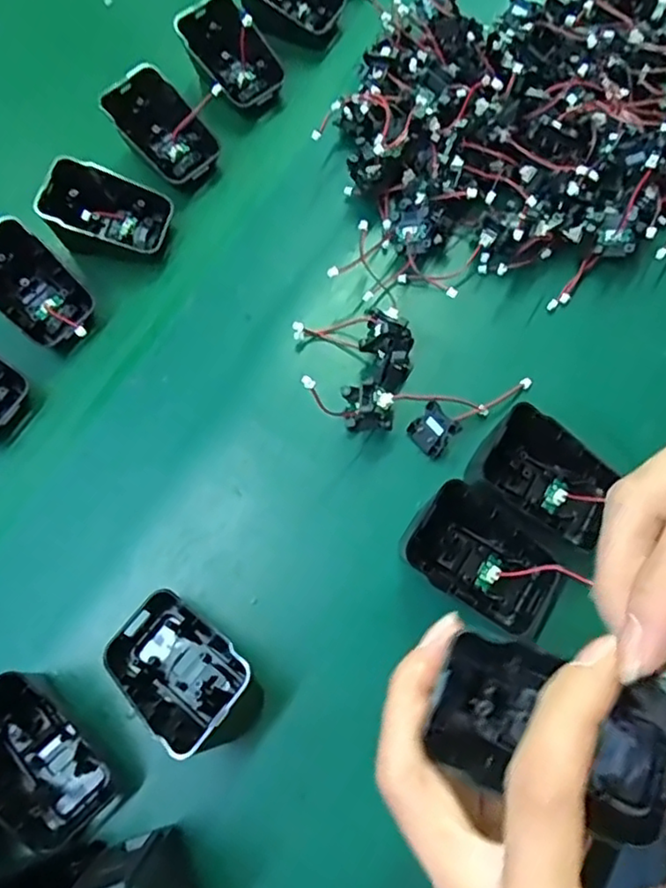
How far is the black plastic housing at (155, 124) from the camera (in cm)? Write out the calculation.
Edge pixels: (121, 80), (203, 177)
Real size: about 7.9 cm
Size in the image = sqrt((203 - 121)^2 + (177 - 80)^2) = 127 px
Focal length: about 640 px
Distance from the camera = focal length * real size / size in the image = 640 * 7.9 / 127 = 39.8 cm
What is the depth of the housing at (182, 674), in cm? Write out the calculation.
Edge pixels: (135, 611), (235, 739)
Real size: about 7.0 cm
Size in the image = sqrt((235 - 135)^2 + (739 - 611)^2) = 162 px
Distance from the camera = focal length * real size / size in the image = 640 * 7.0 / 162 = 27.7 cm
